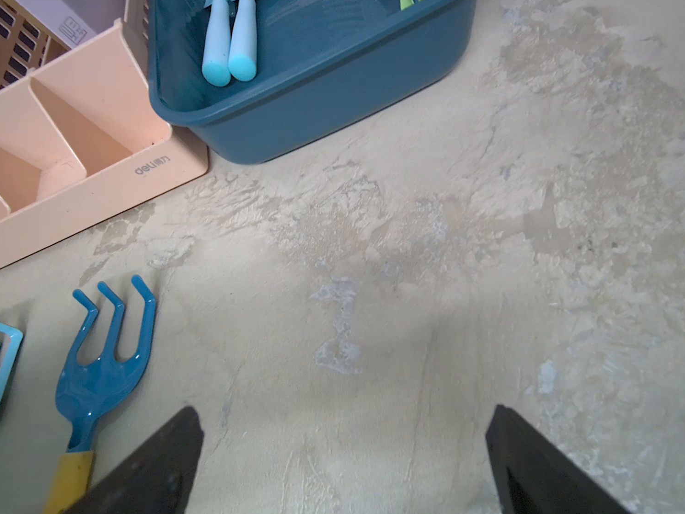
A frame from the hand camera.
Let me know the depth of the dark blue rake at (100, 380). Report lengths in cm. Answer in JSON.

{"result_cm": 23}

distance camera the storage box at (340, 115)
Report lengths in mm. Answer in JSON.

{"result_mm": 230}

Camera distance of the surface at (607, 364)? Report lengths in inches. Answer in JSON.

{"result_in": 6}

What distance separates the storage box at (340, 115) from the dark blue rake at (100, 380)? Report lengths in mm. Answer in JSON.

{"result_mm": 256}

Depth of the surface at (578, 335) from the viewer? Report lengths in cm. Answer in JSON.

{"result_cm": 16}

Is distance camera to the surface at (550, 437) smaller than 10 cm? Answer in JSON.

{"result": false}

